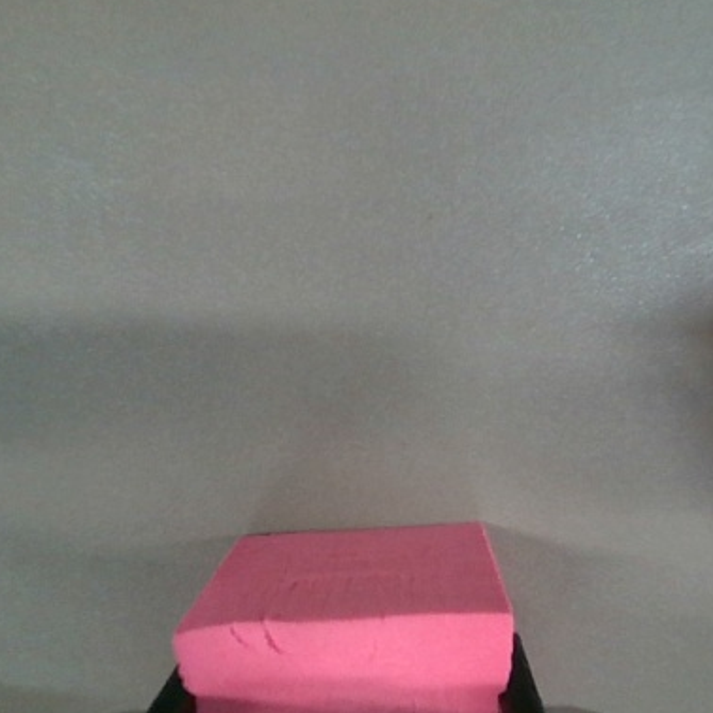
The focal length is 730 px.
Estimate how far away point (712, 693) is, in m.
0.189
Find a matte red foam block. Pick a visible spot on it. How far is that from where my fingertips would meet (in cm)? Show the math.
Where the fingertips would meet: at (356, 666), depth: about 16.4 cm
Matte red foam block: at (348, 653), depth: about 12.7 cm
Forward = object depth - fingertip depth = 12.7 - 16.4 = -3.7 cm
Right of the fingertips: about 0.1 cm
Down from the fingertips: about -1.6 cm
Total distance = sqrt(forward^2 + right^2 + down^2) = sqrt((-3.7)^2 + 0.1^2 + (-1.6)^2) = 4.0 cm
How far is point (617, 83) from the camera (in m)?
0.169
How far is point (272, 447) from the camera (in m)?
0.183
